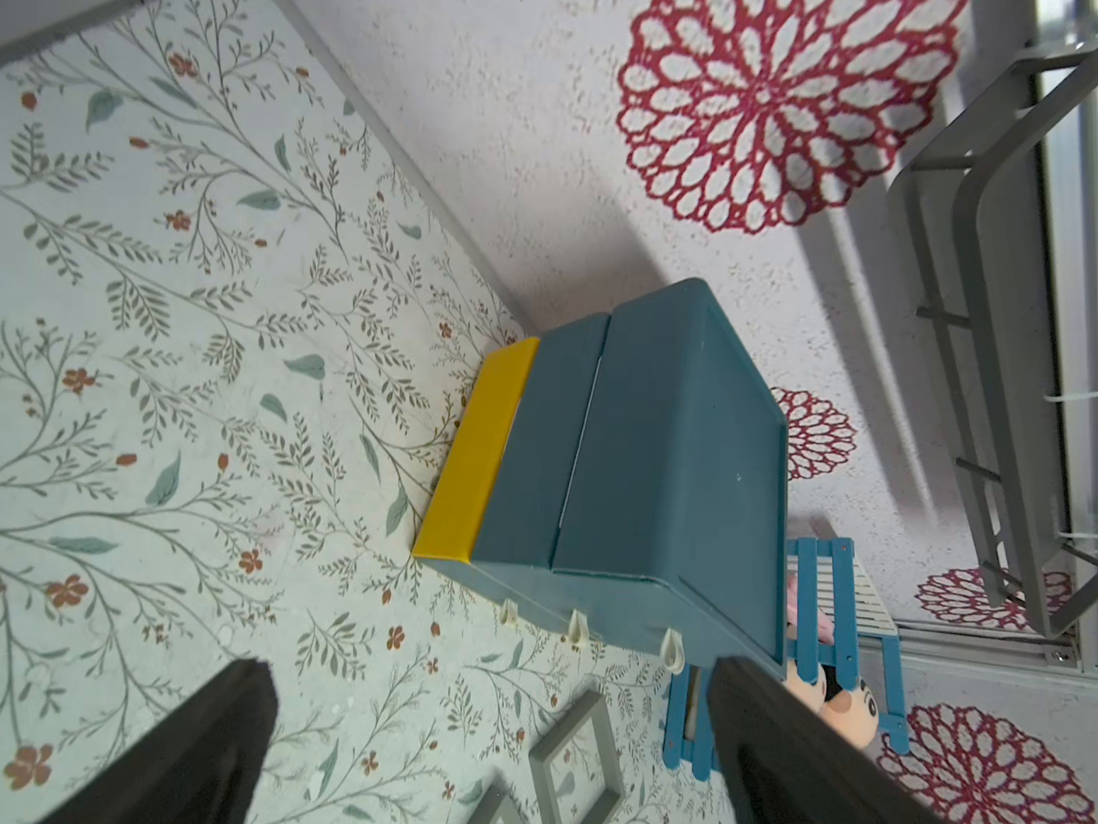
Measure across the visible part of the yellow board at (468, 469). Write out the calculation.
True size ≈ 19.3 cm
Edge pixels: (440, 558), (508, 346)
Size in pixels = √((508 - 440)² + (558 - 346)²) = 223 px
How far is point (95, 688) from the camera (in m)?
0.25
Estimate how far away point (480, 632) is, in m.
0.43
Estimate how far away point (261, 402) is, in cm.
32.6
